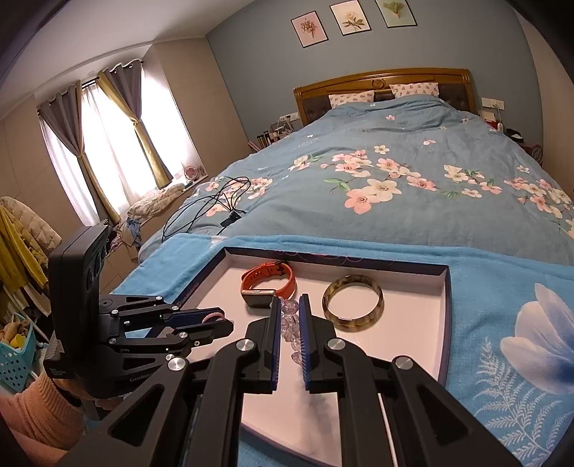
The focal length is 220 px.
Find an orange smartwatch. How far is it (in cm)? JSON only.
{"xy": [255, 297], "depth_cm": 23.5}
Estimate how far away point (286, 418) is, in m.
0.14
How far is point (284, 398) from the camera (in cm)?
15.6
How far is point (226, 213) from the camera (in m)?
0.80
